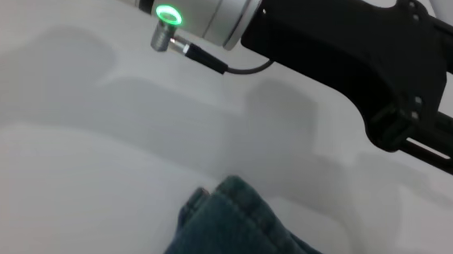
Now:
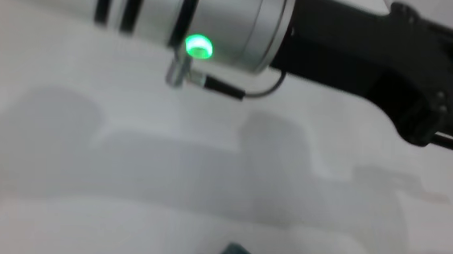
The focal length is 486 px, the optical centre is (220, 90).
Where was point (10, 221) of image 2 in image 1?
[33, 147]
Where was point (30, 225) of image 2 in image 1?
[51, 152]
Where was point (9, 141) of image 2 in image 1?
[34, 75]
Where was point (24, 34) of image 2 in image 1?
out of view
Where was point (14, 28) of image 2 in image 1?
out of view
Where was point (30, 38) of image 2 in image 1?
out of view
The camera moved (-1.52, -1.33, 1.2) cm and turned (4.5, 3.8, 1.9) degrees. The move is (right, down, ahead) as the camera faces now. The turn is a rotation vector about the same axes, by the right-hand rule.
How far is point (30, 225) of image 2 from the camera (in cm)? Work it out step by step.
Same point in image 1: (51, 152)
Lens distortion: small
Corrected for the turn = (51, 152) rotated by (-4.5, -3.8, -1.9) degrees = (14, 200)
Shift in y = 200 - 225 = -25 px
Pixels from centre = 200 - 90 = 110 px
Depth = (focal length * move down - pixels from centre * move ahead) / shift = (486 * (-1.33) - 110 * 1.2) / (-25) = (-646.38 - 132) / (-25) = -778.38 / (-25) = 31.1 cm
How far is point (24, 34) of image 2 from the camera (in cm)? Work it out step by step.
Same point in image 1: out of view, so can't triangulate
Estimated depth ~ 40.5 cm
